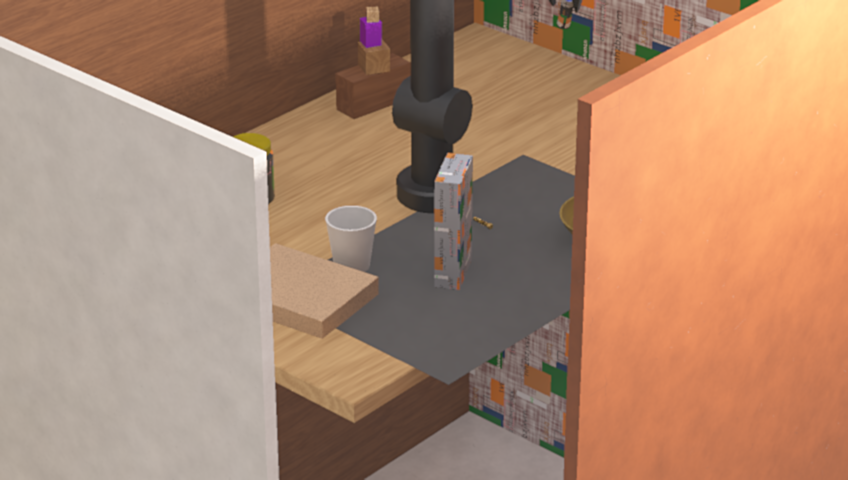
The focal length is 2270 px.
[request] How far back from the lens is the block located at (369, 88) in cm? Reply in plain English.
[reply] From where the picture was taken, the block located at (369, 88) is about 368 centimeters away.
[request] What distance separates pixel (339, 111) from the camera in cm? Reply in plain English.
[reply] The distance between the lens and pixel (339, 111) is 371 centimeters.
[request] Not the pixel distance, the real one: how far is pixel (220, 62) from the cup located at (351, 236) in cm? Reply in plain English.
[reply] In the real scene, pixel (220, 62) and the cup located at (351, 236) are separated by 48 centimeters, point to point.
